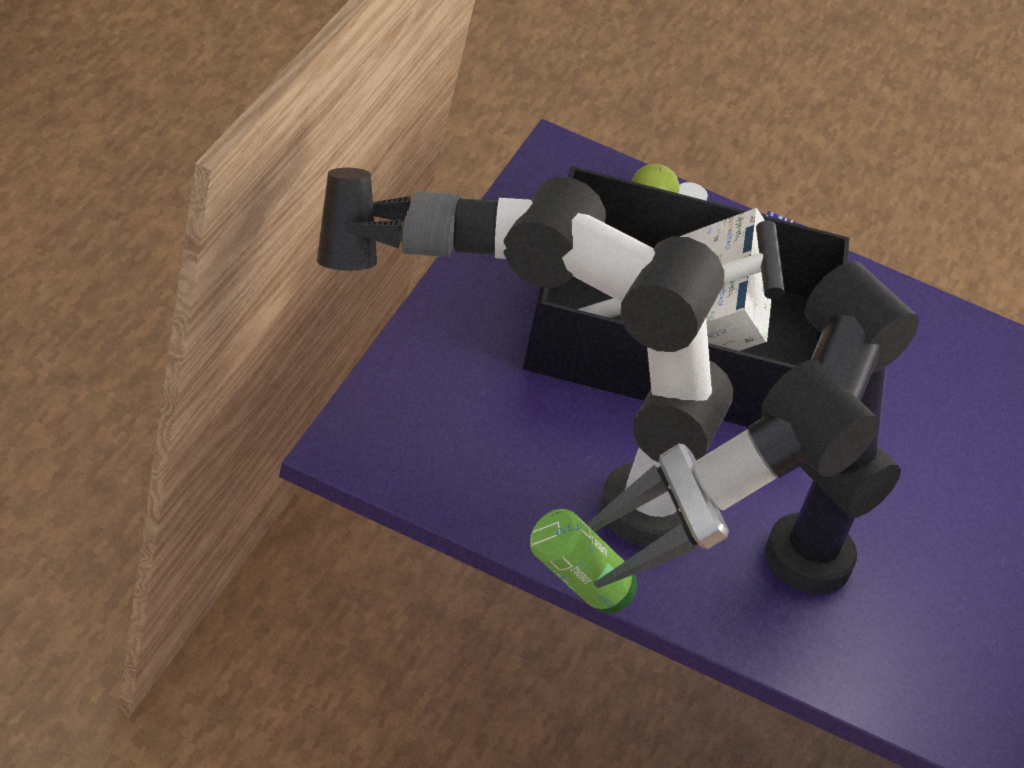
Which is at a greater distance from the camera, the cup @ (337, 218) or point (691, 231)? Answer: point (691, 231)
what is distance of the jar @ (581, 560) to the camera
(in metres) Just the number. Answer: 2.53
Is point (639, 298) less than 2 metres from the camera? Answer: no
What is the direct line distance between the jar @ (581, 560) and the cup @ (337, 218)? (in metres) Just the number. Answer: 0.57
